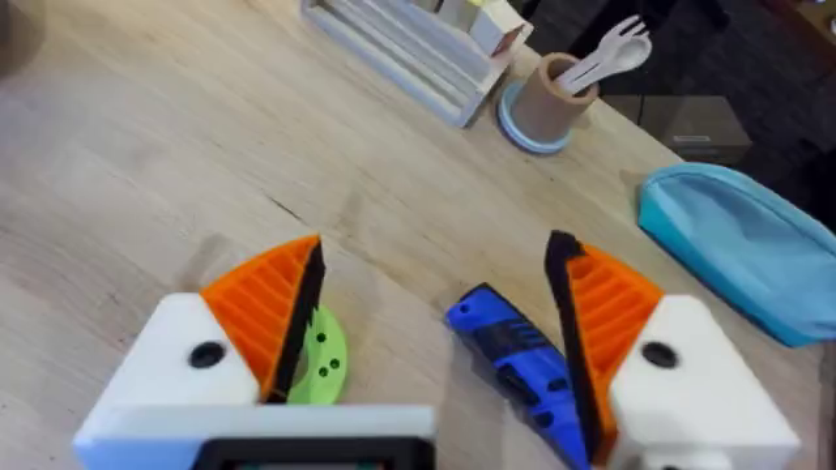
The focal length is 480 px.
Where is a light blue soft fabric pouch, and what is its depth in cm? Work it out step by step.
Pixel: (738, 248)
Endpoints: (715, 292), (785, 199)
Apparent size = sqrt((785 - 715)**2 + (292 - 199)**2) = 116 px
Actual size ~ 10.7 cm
Depth = focal length * actual size / apparent size = 480 * 10.7 / 116 = 44.3 cm
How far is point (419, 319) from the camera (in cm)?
35.9
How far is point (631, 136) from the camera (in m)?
0.518
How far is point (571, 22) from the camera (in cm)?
175.2
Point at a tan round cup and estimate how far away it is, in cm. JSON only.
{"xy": [542, 110], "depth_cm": 42.0}
